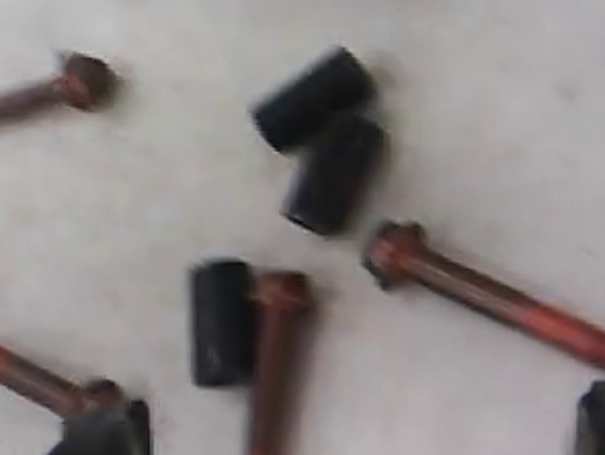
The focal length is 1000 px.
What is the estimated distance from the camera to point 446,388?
0.300m

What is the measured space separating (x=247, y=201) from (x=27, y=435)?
0.126 meters

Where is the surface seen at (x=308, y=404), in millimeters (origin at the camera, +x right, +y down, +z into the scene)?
(2, 57, 329)

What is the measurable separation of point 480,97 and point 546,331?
93 mm

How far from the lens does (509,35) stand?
33.6cm

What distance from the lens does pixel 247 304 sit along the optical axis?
1.104 feet

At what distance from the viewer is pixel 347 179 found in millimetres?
336

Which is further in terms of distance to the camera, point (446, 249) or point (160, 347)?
point (160, 347)

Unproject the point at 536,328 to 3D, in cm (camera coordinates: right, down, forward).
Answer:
(6.5, 2.8, 27.8)

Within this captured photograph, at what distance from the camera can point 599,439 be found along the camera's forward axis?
110 millimetres

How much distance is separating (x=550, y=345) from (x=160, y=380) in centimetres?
15.1

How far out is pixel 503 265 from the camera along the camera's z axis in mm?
304

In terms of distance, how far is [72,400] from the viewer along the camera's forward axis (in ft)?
1.222

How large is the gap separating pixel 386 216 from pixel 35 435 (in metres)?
0.166

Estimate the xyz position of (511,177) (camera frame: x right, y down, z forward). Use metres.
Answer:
(0.066, -0.016, 0.314)

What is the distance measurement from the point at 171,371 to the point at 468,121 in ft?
0.458

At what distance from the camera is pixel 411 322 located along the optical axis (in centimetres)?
31.6

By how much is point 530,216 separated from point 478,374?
0.050 meters

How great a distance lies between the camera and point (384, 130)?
1.158 feet
